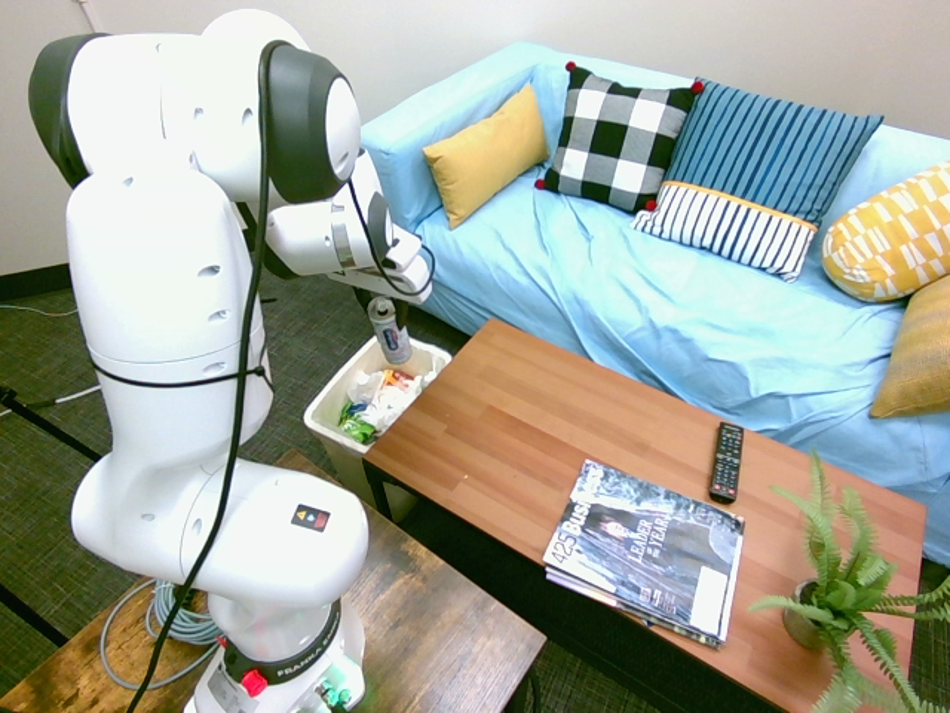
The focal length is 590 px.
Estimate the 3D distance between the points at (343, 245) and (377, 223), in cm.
5.4
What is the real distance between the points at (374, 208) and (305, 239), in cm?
10.0
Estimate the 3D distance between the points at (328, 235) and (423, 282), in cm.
20.5
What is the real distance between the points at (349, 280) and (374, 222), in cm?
24.4
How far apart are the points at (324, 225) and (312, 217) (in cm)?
2.0
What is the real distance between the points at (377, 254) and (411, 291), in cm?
15.8
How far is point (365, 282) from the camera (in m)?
0.992
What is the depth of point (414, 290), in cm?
93.9
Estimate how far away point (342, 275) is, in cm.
100.8
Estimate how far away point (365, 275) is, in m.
0.977
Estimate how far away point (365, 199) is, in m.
0.793
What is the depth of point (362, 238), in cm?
77.9
